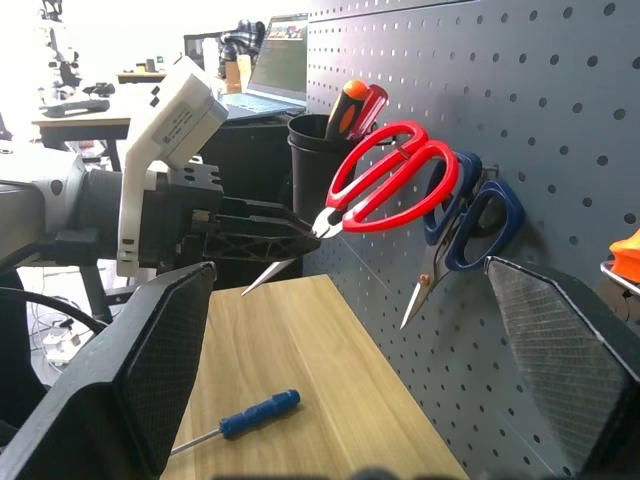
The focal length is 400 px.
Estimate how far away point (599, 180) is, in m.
0.203
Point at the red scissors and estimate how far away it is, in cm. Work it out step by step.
Location: (410, 155)
Edge pixels: (342, 230), (433, 140)
Span in pixels = √((433 - 342)² + (230 - 140)²) = 128 px
Actual span ≈ 7.8 cm
Distance = focal length × actual span / span in pixels = 400 × 7.8 / 128 = 24.4 cm
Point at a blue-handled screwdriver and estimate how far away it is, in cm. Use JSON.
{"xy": [283, 402], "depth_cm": 39.5}
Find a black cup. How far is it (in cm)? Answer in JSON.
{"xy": [316, 157], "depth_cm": 37.7}
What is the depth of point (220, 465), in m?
0.351
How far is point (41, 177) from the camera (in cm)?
19.0
